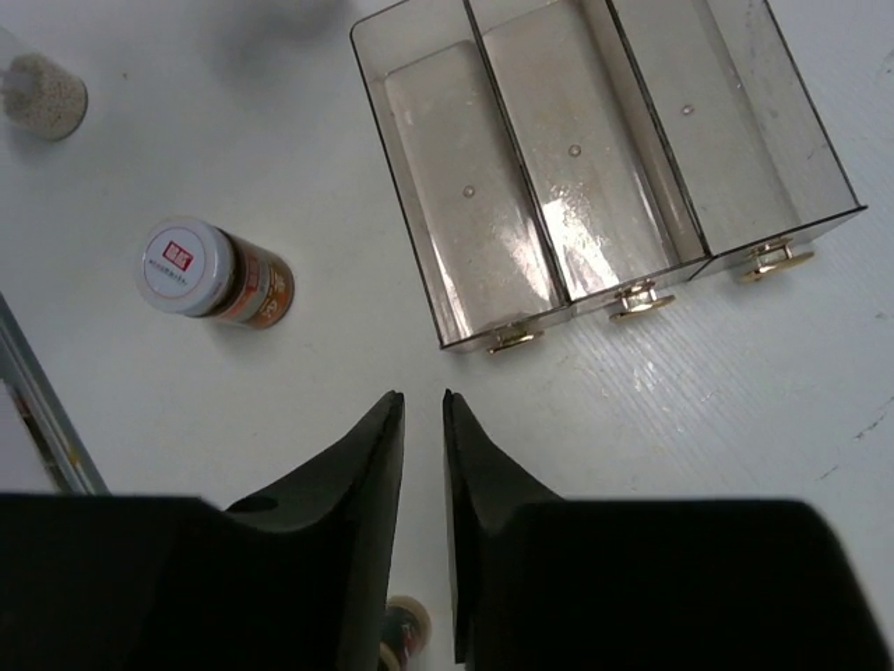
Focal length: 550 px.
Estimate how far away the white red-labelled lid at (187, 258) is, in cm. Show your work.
Actual size: about 5.9 cm
Opposite edges: (173, 312), (199, 220)
Apparent size = sqrt((199 - 173)^2 + (312 - 220)^2) = 96 px
Depth = focal length * actual size / apparent size = 550 * 5.9 / 96 = 33.8 cm
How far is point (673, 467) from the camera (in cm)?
35.0
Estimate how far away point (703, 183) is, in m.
0.359
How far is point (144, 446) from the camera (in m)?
0.436
